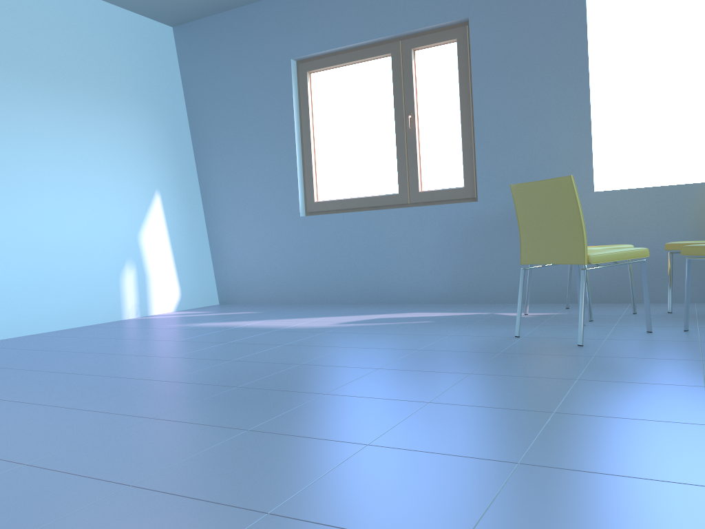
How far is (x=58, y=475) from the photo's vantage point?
4.42ft

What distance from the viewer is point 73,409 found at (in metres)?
1.93

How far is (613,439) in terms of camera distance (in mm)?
1373

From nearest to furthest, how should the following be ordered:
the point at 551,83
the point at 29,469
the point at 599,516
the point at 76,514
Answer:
the point at 599,516 < the point at 76,514 < the point at 29,469 < the point at 551,83

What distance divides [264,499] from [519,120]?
3480 millimetres

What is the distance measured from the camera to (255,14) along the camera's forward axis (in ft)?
16.6

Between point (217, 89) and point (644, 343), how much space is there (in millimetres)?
4086

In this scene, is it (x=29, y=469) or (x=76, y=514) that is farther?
(x=29, y=469)

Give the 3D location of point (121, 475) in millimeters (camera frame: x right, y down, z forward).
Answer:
(-501, 458, 1324)

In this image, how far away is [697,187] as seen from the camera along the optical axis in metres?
3.60

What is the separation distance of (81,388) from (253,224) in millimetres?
3055

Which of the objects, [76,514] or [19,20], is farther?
[19,20]

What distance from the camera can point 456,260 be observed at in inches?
171

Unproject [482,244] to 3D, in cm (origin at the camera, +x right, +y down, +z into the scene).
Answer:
(91, -14, 424)

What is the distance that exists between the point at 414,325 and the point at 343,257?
1507 mm

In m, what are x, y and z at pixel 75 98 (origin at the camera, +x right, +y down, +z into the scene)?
(-2.02, -1.21, 4.45)

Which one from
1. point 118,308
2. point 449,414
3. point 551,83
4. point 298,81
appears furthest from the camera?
point 298,81

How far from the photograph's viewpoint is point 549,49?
3953mm

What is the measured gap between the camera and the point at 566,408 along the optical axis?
1632mm

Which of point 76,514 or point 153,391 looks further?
point 153,391

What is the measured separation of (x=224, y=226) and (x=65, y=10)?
201 centimetres

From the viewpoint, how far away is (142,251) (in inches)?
187

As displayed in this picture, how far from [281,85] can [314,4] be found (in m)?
0.67
